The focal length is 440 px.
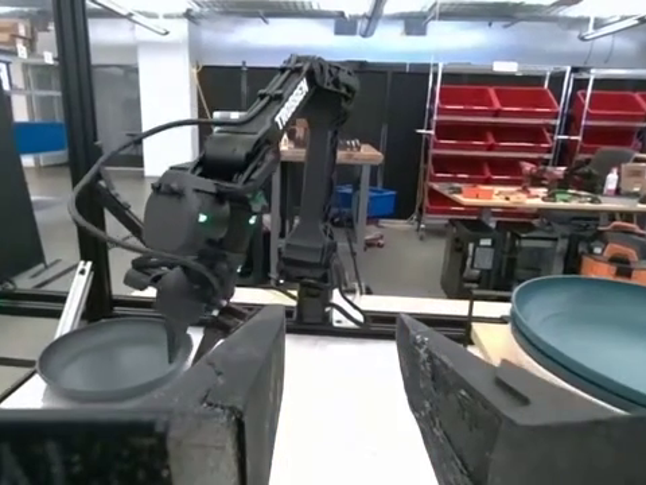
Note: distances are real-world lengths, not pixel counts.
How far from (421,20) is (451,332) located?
15.094 feet

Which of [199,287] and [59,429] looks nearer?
[59,429]

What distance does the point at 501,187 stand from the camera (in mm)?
3134

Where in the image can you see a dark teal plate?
[627, 342]

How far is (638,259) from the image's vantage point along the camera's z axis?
2597mm

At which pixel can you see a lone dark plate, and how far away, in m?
[109, 363], 0.576 m

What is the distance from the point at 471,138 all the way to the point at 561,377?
371.1 cm

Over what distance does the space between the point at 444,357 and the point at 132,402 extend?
0.515 meters

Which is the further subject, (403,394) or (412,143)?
(412,143)

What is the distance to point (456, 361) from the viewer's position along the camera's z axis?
76 mm

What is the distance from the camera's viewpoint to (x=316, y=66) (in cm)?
56.8

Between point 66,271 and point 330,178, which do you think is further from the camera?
point 66,271

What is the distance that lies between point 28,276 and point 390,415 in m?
3.213

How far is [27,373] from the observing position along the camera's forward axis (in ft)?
1.815

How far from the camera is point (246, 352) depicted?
77 mm

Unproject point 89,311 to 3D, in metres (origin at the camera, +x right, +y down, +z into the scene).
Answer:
(-0.381, 0.113, 0.681)

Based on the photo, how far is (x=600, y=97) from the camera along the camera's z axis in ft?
11.912

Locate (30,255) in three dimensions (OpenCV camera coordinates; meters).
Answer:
(-2.122, 0.093, 2.991)

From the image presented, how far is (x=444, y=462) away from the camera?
79 mm
